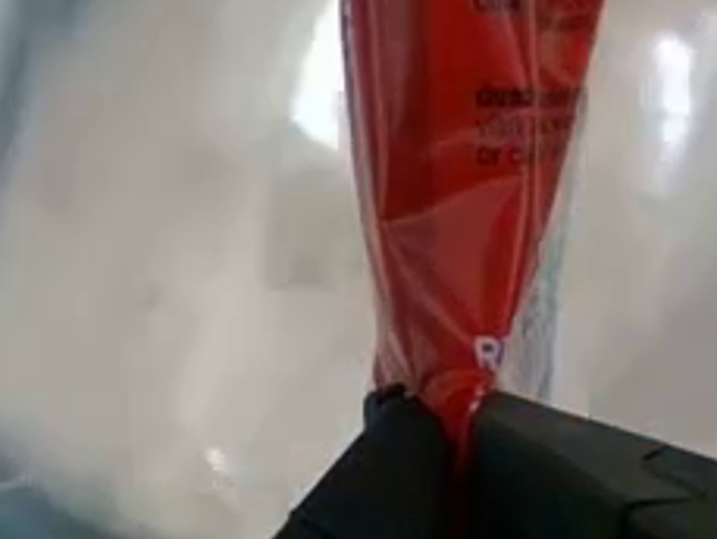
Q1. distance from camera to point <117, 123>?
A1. about 30.0 cm

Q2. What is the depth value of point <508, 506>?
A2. about 8.2 cm

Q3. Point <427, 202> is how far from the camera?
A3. about 9.8 cm

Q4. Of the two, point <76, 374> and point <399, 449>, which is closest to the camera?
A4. point <399, 449>

